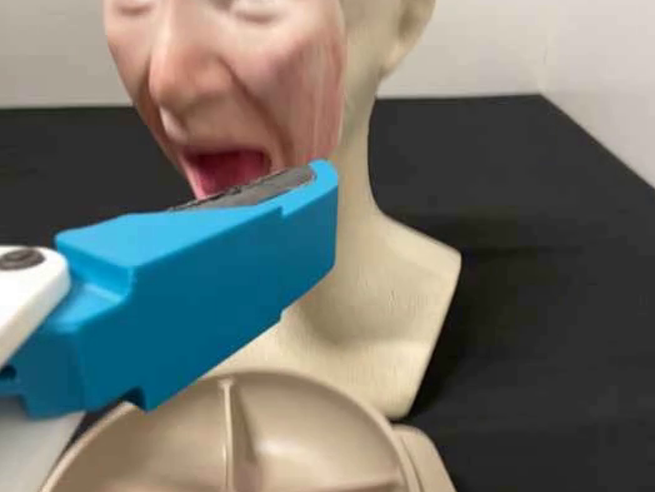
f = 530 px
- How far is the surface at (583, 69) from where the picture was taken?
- 73.0 centimeters.
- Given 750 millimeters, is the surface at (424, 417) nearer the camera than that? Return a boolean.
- True
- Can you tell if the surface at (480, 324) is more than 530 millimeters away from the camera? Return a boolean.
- False
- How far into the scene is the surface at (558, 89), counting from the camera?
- 80.3 centimeters.
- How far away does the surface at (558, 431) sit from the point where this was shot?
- 32.2 centimeters.
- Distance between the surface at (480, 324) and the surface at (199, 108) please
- 27.4 centimeters.
